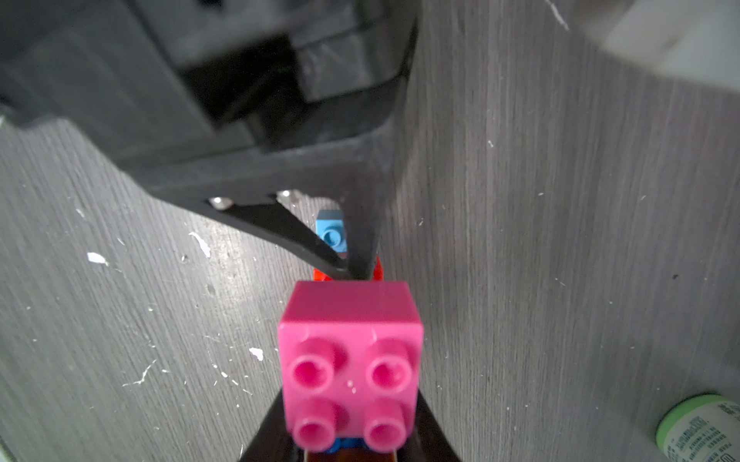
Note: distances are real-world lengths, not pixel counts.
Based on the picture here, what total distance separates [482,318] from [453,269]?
40 mm

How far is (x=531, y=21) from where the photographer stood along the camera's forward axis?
12.4 cm

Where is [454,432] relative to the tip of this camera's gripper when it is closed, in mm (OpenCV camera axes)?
(70, 89, 97)

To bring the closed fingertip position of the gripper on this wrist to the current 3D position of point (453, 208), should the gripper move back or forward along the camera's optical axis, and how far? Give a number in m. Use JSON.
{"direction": "forward", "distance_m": 0.052}

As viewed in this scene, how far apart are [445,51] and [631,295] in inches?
7.33

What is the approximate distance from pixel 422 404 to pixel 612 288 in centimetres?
17.3

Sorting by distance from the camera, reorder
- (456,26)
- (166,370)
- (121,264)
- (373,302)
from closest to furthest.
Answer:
(373,302) → (456,26) → (121,264) → (166,370)

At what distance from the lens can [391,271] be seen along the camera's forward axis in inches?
6.12

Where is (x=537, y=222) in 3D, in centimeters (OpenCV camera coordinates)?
(10.4, -0.5, 15.1)

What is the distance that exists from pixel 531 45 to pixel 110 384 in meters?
0.31

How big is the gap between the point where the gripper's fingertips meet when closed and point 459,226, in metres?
0.10

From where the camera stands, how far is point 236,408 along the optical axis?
18.1 centimetres

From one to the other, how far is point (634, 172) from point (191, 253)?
0.26 m

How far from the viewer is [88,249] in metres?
0.15

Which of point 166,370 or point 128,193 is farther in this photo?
point 166,370

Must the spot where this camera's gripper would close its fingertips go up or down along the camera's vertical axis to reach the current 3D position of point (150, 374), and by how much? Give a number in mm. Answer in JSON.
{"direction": "down", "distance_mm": 37}

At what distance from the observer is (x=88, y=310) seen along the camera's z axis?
15.6 cm

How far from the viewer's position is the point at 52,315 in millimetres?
156

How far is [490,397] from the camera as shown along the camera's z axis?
7.30 inches

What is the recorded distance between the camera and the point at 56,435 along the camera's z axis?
181 mm

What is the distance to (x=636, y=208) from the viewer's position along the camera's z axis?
0.499 feet

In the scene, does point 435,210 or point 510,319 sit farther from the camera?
point 510,319

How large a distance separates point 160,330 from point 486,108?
225 mm

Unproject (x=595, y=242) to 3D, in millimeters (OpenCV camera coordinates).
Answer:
(143, 6, 157)

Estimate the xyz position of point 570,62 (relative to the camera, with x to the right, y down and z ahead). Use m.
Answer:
(0.106, -0.079, 0.129)

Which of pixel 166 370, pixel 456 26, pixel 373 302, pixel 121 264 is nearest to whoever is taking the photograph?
pixel 373 302

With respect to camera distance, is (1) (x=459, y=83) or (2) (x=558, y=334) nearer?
(1) (x=459, y=83)
